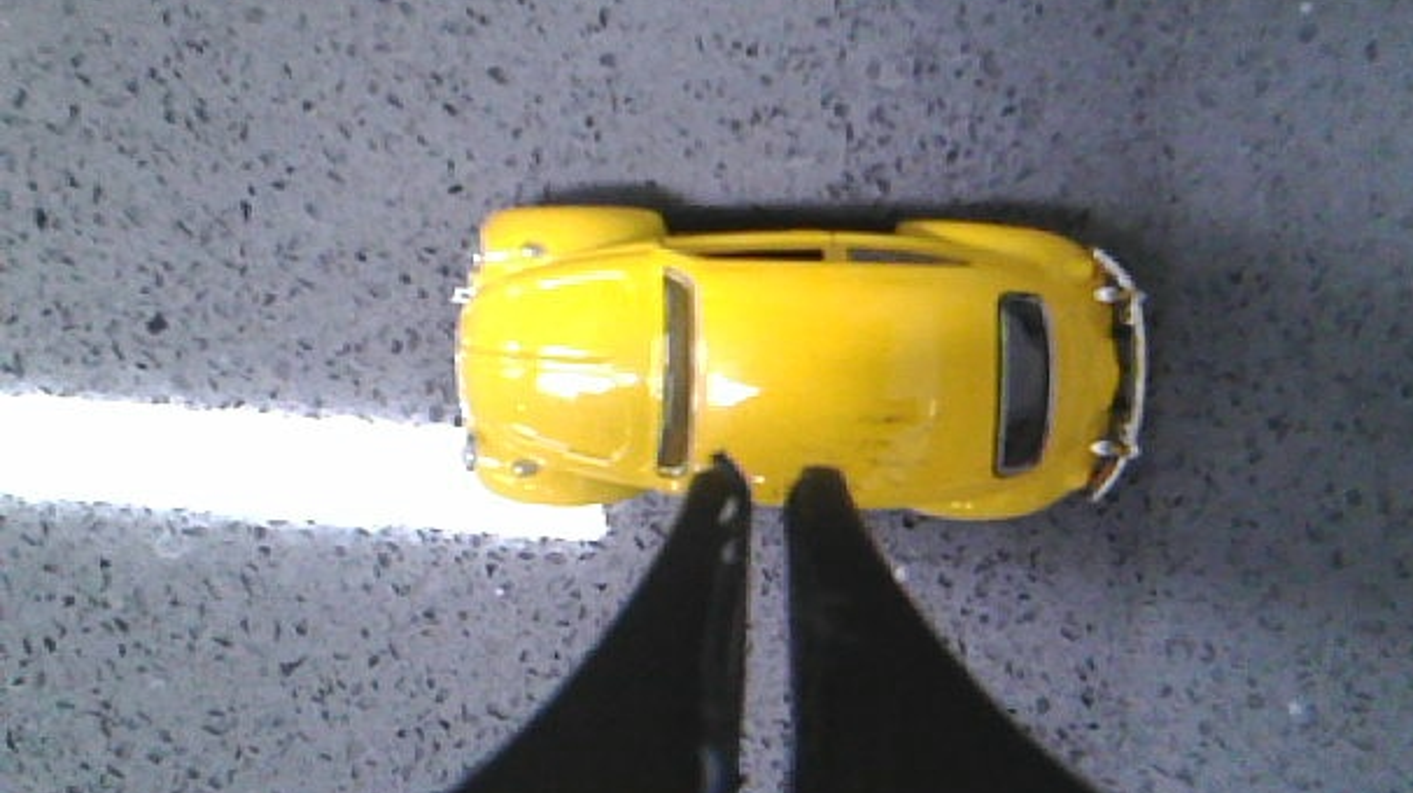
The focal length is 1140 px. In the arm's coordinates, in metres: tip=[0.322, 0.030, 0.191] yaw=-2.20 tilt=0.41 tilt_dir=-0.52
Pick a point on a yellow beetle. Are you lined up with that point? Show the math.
Yellow beetle: pixel (793, 381)
Where the gripper would land: (780, 447)
Error right in the picture ≈ 0.003 m
Error up in the picture ≈ 0.013 m
Picture right, in the arm's axes = (cos(yaw), sin(yaw)) = (cos(-2.20), sin(-2.20)) = (-0.589, -0.808)
Picture up, in the arm's axes = (-sin(yaw), cos(yaw)) = (0.808, -0.589)
Move = error right × picture right + error up × picture up = 0.003 × (-0.589, -0.808) + 0.013 × (0.808, -0.589) = (0.009, -0.010) m
Target = tip + move = (0.322, 0.030) + (0.009, -0.010) = (0.331, 0.020) m
Distance to move = √(0.009² + (-0.010)²) = 0.013 m
Lined up (within 0.02 m)? 0.013 < 0.02, so yes
